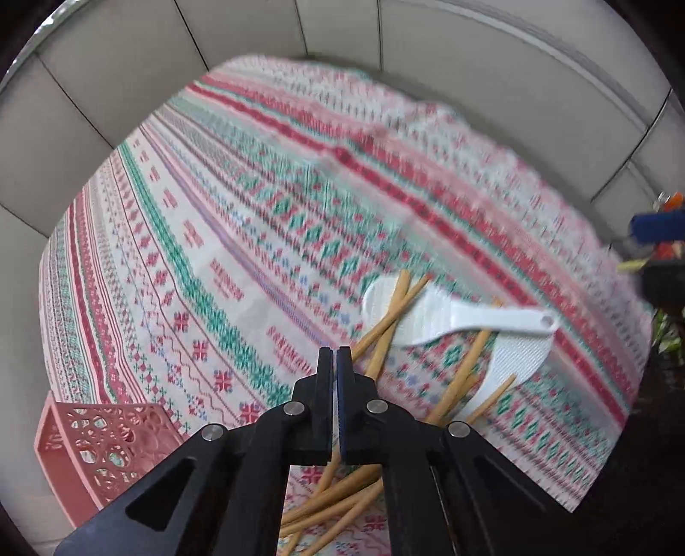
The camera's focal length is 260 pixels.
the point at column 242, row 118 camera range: 25.5 centimetres
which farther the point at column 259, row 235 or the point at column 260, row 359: The point at column 259, row 235
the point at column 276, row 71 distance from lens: 28.8 centimetres
